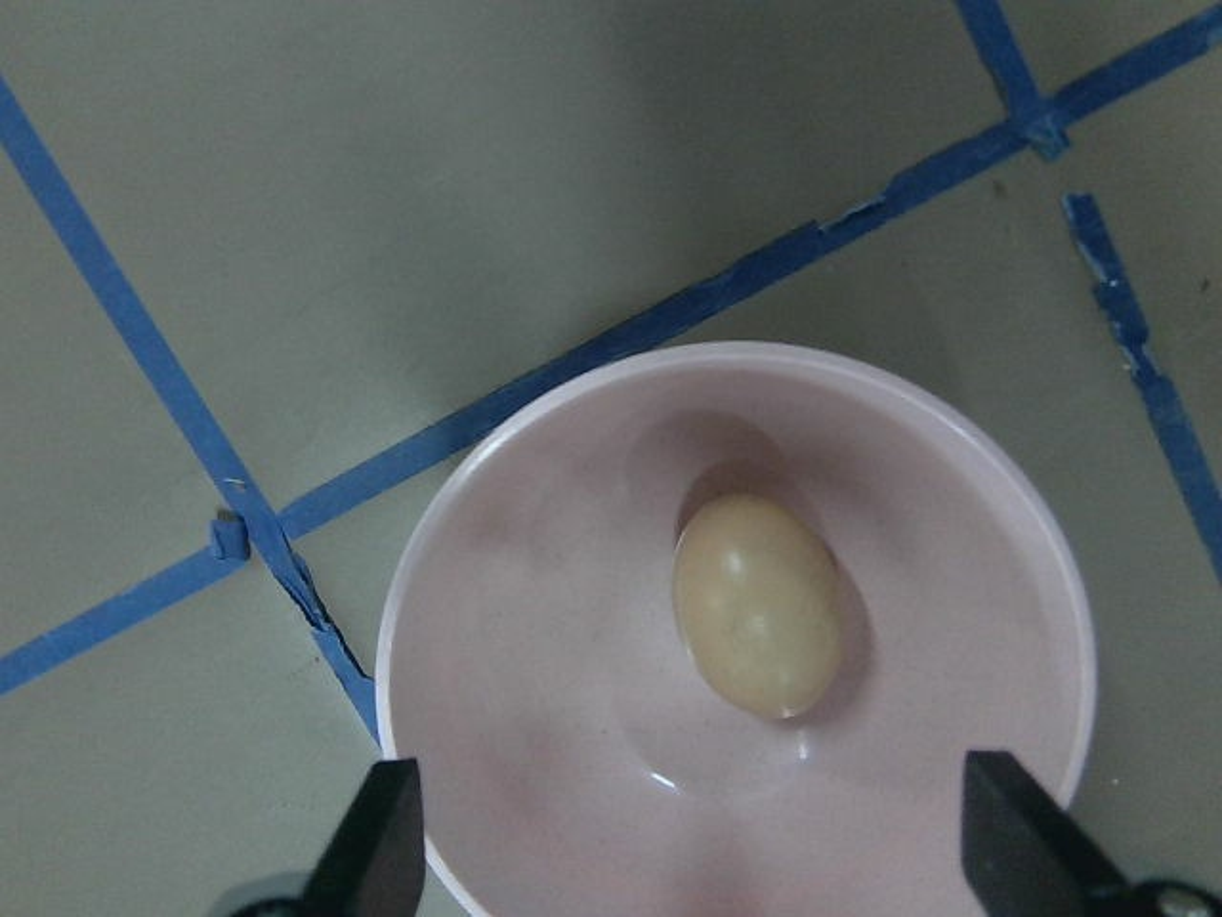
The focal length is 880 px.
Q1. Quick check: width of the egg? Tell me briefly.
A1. Around 3.9 cm across.

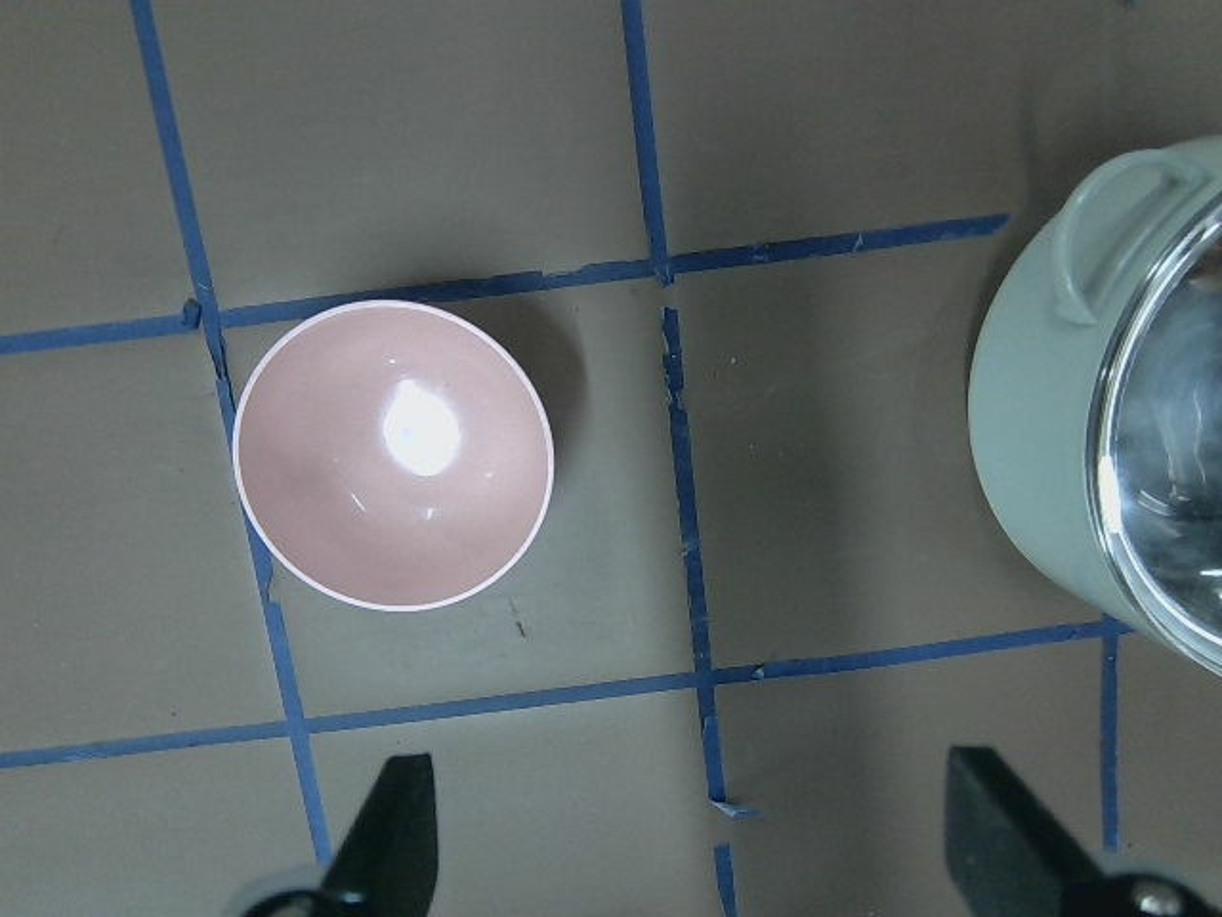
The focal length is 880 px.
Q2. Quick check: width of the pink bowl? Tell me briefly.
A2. Around 14.7 cm across.

